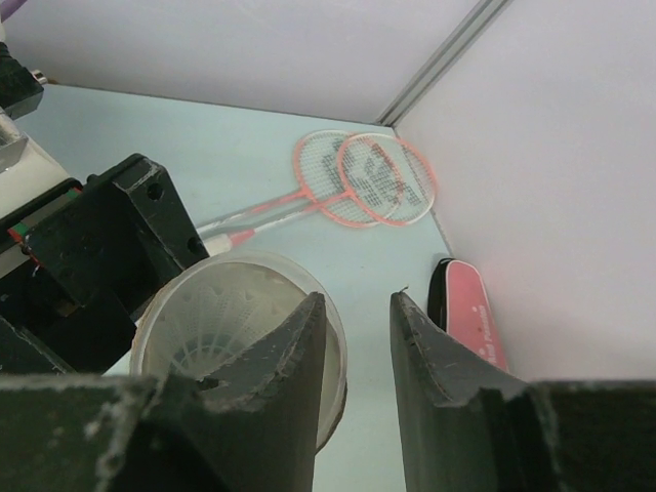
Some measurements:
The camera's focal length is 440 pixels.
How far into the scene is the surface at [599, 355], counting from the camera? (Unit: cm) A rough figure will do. Roughly 66cm from the viewpoint.
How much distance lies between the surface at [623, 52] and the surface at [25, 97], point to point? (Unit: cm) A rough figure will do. Best guess: 72cm.
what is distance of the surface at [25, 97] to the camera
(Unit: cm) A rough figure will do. Roughly 15cm.
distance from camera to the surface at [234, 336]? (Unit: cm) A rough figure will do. Maybe 16cm.
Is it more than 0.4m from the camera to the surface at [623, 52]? Yes
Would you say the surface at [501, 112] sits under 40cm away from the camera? No
